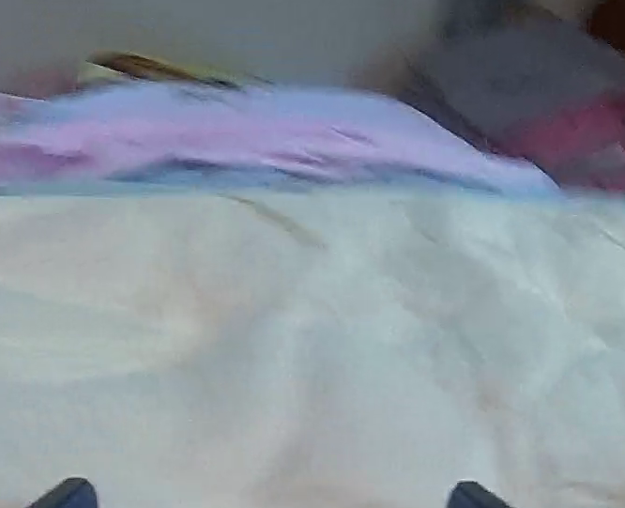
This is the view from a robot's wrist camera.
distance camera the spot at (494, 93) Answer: Depth: 1.53 m.
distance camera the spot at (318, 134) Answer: Depth: 0.69 m.
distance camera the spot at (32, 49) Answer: Depth: 1.64 m.
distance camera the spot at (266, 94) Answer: Depth: 0.81 m.
